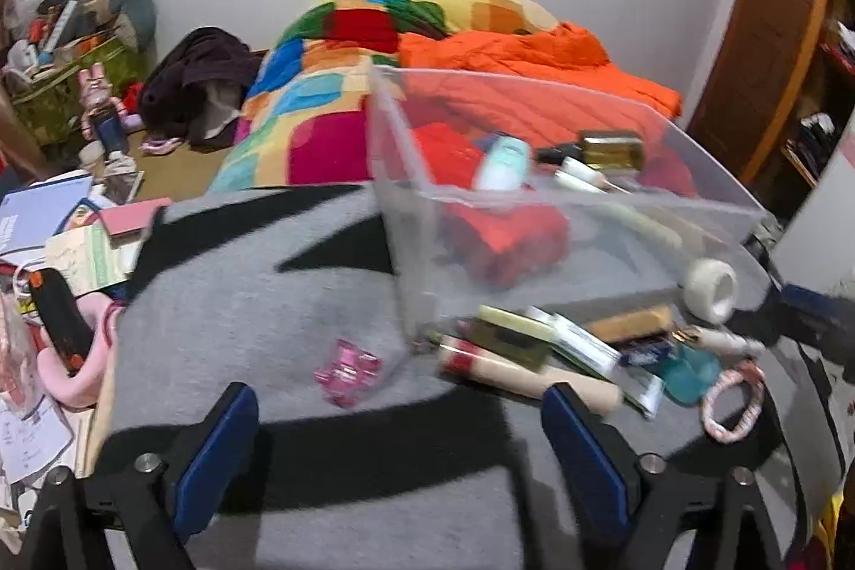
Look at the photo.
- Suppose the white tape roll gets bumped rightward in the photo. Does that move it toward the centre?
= no
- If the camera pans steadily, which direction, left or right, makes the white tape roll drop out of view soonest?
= left
